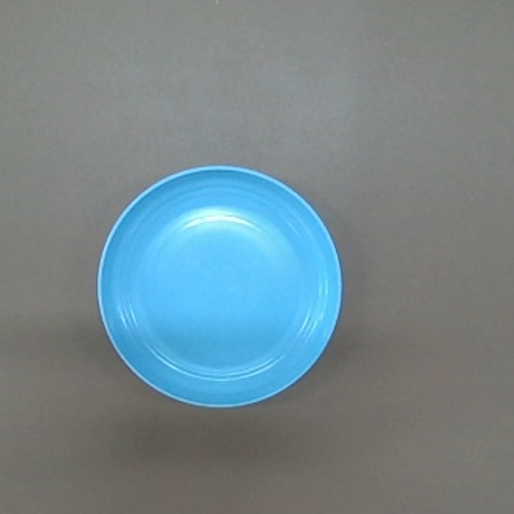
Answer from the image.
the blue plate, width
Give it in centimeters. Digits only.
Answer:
19.8
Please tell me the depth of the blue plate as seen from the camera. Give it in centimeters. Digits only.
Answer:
50.7
